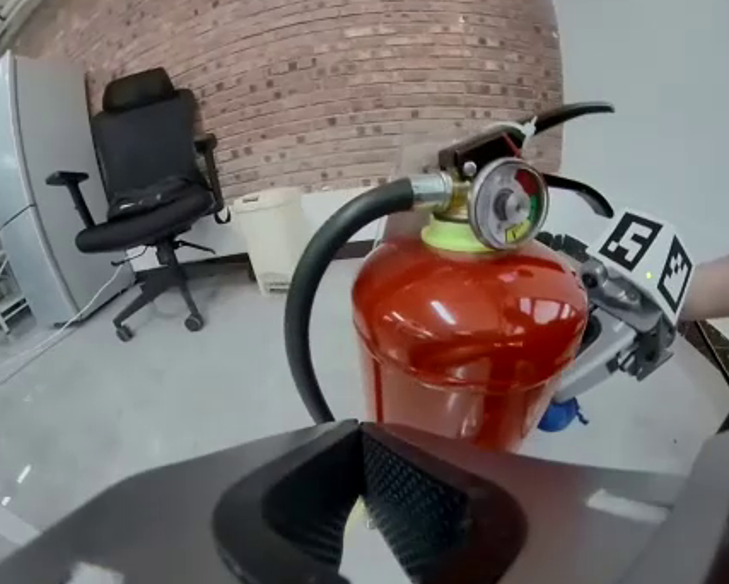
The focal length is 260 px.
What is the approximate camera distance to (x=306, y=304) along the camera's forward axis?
0.117 m

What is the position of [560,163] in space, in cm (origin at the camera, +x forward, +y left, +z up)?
(110.6, -104.5, 68.8)

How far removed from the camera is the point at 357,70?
0.957 meters

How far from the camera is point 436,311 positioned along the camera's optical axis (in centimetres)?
9.9

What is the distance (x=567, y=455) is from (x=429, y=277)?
0.530 m

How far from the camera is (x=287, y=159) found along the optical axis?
1.148m

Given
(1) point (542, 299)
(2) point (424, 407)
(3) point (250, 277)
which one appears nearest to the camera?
(1) point (542, 299)

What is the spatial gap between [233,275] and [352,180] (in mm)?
798

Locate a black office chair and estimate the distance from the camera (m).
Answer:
(152, 188), 0.803 m

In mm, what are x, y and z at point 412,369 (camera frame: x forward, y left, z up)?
(105, -20, -33)

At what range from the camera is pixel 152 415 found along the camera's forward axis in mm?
494

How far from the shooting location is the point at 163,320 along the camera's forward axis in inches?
36.30

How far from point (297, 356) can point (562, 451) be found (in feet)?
1.772

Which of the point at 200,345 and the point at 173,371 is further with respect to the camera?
the point at 200,345

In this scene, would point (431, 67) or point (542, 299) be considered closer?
point (542, 299)

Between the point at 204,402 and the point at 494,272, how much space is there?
69.2 centimetres

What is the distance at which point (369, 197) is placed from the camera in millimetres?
103

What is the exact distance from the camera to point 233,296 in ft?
3.476
